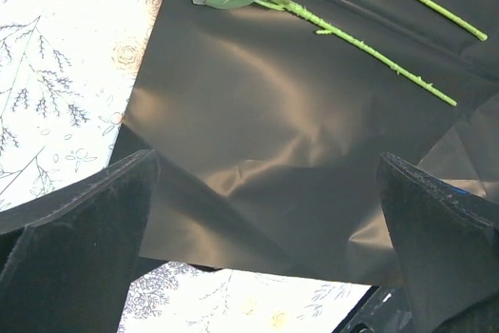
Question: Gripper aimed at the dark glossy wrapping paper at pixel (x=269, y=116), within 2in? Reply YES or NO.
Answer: NO

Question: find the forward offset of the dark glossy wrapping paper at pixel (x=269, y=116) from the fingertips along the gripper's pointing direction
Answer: 13cm more.

